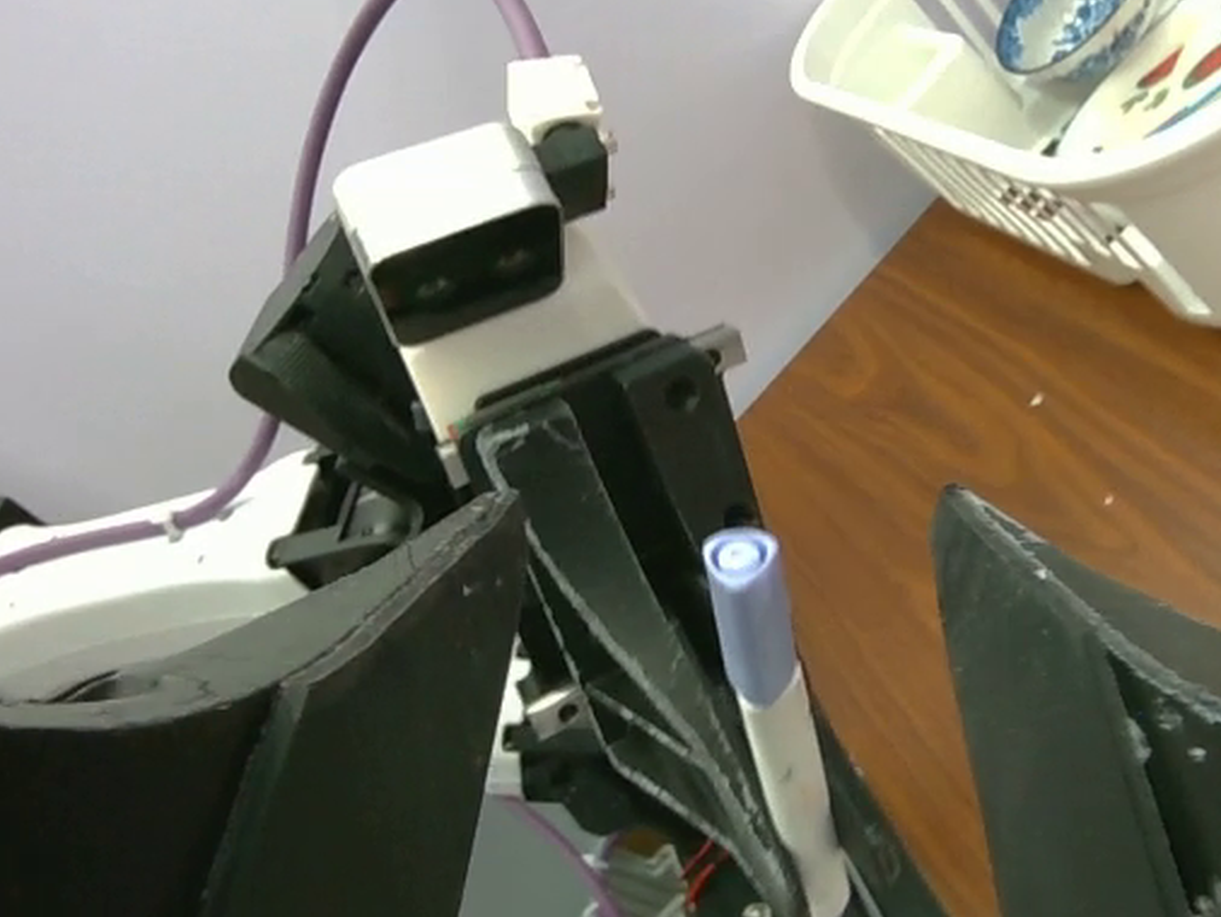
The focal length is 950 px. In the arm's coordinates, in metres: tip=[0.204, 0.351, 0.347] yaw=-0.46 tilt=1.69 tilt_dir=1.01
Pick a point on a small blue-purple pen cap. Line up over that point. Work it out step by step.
Small blue-purple pen cap: pixel (744, 561)
Going straight down, the gripper lands at: (741, 523)
Error right in the picture ≈ 0.000 m
Error up in the picture ≈ -0.008 m
Picture right, in the arm's axes = (cos(yaw), sin(yaw)) = (cos(-0.46), sin(-0.46)) = (0.896, -0.444)
Picture up, in the arm's axes = (-sin(yaw), cos(yaw)) = (0.444, 0.896)
Move = error right × picture right + error up × picture up = 0.000 × (0.896, -0.444) + (-0.008) × (0.444, 0.896) = (-0.004, -0.007) m
Target = tip + move = (0.204, 0.351) + (-0.004, -0.007) = (0.200, 0.344) m
Length of the move = √((-0.004)² + (-0.007)²) = 0.008 m
Lined up before the move (within 0.02 m)? 0.008 < 0.02, so yes
